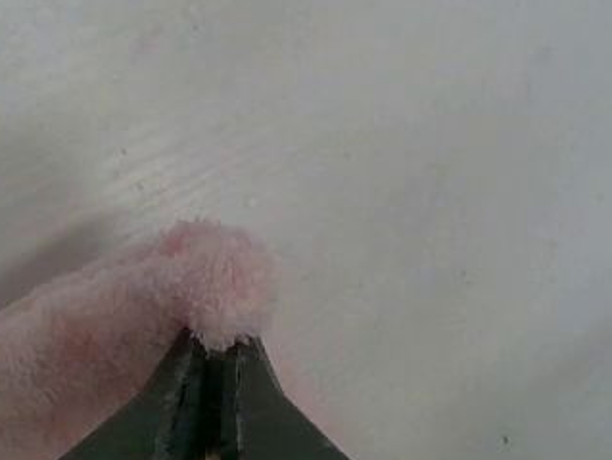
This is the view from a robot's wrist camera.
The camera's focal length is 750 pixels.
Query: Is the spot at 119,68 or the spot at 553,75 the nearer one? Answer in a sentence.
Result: In this photo, of the spot at 119,68 and the spot at 553,75, the one closer to the camera is the spot at 119,68.
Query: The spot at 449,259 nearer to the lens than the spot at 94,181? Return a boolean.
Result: false
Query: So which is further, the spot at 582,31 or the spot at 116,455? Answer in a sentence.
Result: Of the spot at 582,31 and the spot at 116,455, the one with the larger depth is the spot at 582,31.
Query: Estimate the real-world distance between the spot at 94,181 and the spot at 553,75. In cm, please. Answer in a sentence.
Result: The 3D distance between the spot at 94,181 and the spot at 553,75 comes to 16.7 cm.
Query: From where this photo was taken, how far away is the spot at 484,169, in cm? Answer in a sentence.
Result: From where the picture was taken, the spot at 484,169 is about 25.7 cm away.
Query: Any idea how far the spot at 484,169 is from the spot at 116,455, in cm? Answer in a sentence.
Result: distance from the spot at 484,169 to the spot at 116,455 is roughly 19.7 cm
